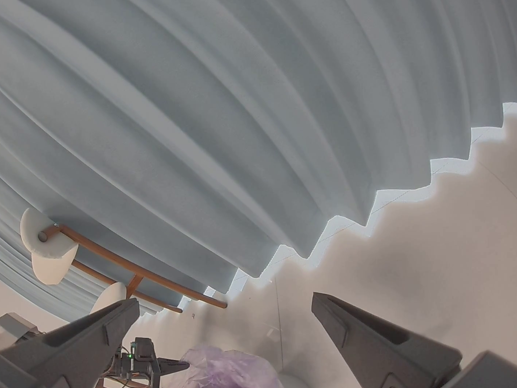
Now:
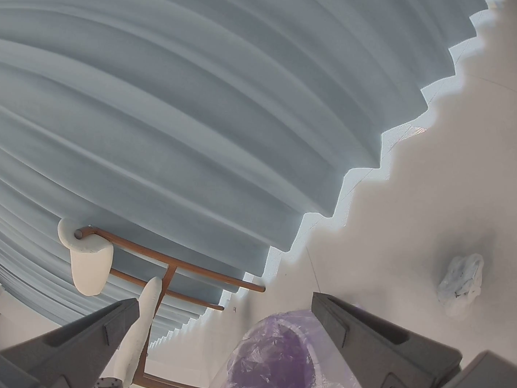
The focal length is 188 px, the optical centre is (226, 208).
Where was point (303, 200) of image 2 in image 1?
[283, 237]
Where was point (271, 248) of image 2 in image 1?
[239, 270]
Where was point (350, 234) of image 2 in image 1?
[319, 280]
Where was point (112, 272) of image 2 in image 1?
[74, 264]
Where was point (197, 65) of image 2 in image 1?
[209, 72]
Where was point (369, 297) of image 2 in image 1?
[323, 344]
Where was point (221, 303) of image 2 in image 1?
[180, 305]
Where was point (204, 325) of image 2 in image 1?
[160, 321]
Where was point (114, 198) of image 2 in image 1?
[84, 195]
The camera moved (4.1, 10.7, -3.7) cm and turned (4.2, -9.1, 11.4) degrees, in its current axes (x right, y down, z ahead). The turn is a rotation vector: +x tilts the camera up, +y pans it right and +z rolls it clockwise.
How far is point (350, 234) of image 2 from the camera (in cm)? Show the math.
Same point in image 1: (319, 280)
Lens distortion: too large to triangulate
Depth by eye ≈ 47.5 cm
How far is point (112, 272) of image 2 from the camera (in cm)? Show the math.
Same point in image 1: (74, 264)
Lens distortion: too large to triangulate
Depth by eye ≈ 74.5 cm
